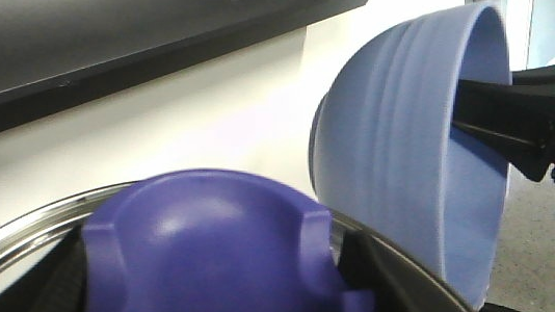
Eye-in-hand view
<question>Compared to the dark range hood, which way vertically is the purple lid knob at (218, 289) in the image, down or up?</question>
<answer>Down.</answer>
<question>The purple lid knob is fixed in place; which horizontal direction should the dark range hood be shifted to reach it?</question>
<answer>Right.</answer>
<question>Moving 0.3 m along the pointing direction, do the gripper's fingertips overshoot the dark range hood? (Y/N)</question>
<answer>Y.</answer>
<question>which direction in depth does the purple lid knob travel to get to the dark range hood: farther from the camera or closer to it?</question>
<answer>Farther.</answer>
